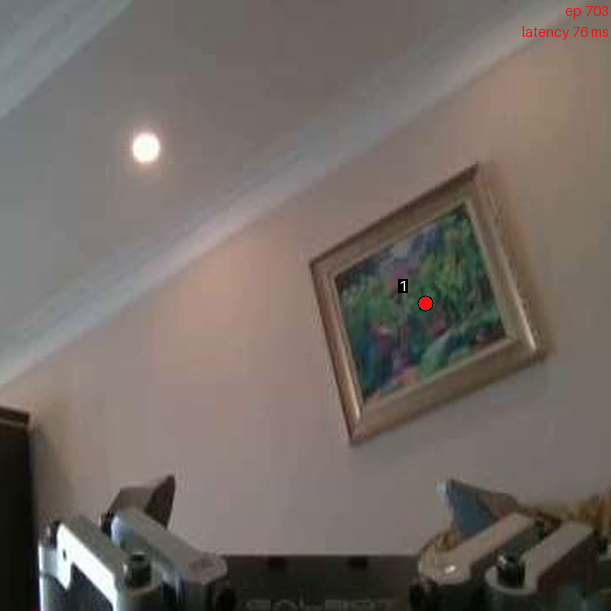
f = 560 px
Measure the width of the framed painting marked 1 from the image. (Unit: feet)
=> Around 2.6 feet.
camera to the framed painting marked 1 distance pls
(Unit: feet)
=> Around 7.5 feet.
